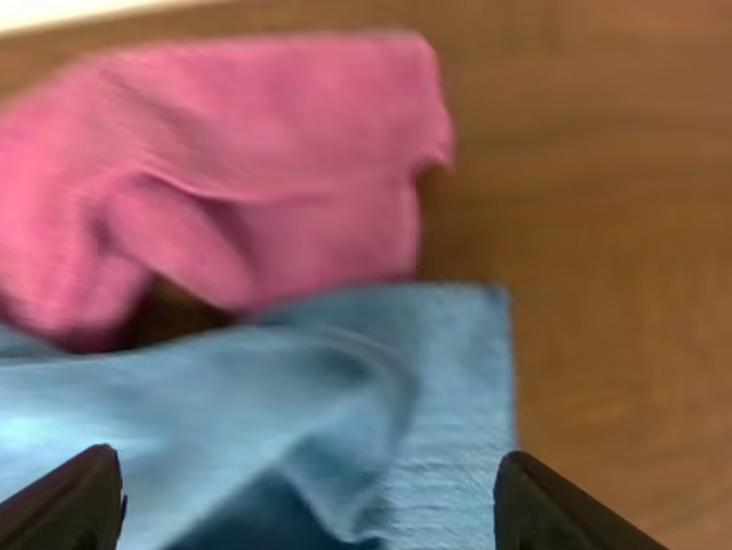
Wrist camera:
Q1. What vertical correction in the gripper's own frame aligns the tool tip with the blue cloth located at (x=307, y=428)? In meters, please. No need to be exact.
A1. Go 0.05 m down.

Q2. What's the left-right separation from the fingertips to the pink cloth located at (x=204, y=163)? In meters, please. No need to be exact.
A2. Roughly 0.04 m to the left.

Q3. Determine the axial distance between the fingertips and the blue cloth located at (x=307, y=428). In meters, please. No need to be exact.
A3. Still 0.08 m.

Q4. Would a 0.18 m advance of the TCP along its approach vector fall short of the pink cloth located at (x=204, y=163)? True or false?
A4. False.

